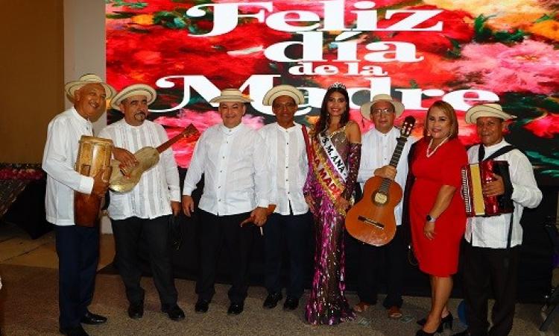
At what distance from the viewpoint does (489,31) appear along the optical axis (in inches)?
201

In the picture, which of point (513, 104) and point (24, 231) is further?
point (24, 231)

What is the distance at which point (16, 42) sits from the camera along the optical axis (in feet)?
24.2

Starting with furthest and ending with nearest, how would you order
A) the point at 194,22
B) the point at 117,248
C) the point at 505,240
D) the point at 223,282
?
the point at 194,22 → the point at 223,282 → the point at 117,248 → the point at 505,240

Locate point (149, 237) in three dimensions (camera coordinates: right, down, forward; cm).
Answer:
(-91, 48, 376)

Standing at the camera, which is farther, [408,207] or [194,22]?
[194,22]

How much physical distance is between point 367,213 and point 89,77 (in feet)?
6.61

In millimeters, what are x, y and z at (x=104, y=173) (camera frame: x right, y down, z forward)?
(-1063, 34, 3252)

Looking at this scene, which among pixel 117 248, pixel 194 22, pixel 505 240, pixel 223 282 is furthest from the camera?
pixel 194 22

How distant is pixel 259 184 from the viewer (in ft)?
12.7

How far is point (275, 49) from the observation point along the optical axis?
18.0 ft

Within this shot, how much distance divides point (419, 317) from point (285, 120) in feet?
5.77

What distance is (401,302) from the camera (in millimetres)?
3975

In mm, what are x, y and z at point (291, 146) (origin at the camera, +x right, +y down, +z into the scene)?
(85, -156, 3928)

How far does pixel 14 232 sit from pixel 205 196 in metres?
3.82

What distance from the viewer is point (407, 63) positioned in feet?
17.3

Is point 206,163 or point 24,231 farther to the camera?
point 24,231

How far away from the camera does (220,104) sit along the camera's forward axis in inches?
151

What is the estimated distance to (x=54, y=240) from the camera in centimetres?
620

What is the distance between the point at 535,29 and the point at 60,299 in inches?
183

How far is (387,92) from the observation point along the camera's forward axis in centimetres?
536

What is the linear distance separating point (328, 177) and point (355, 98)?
77.1 inches

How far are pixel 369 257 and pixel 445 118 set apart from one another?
1.27m
